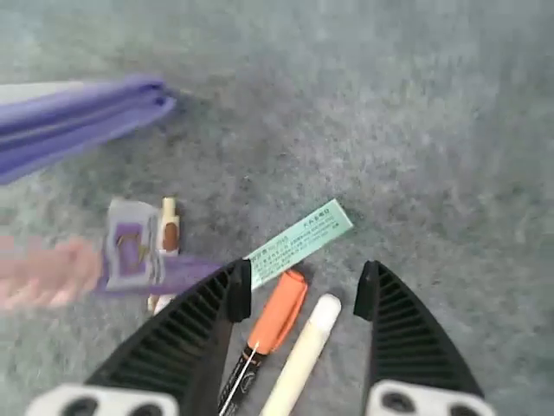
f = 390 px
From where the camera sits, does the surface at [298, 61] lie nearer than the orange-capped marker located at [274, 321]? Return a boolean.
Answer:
False
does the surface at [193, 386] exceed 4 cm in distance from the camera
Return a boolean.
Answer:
True
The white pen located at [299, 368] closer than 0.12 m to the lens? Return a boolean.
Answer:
False
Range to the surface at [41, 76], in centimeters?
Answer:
25.5 cm, roughly.
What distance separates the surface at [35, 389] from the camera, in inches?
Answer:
Somewhere near 8.5 in.
